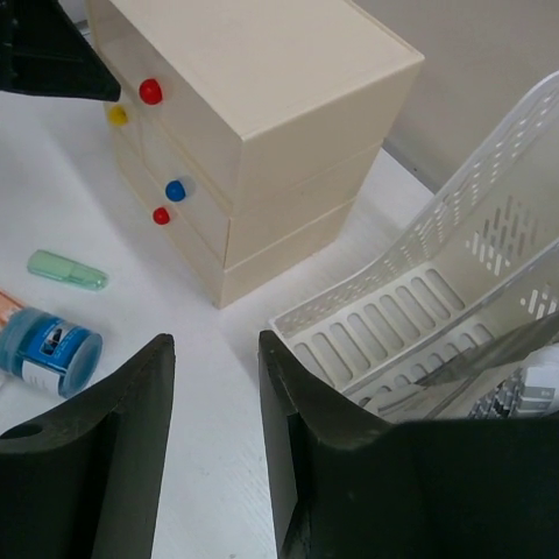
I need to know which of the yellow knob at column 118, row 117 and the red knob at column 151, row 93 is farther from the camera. the yellow knob
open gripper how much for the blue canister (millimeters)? 60 mm
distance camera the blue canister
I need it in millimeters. 390 mm
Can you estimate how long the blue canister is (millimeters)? 85 mm
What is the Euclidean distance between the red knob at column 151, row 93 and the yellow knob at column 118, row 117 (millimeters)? 110 mm
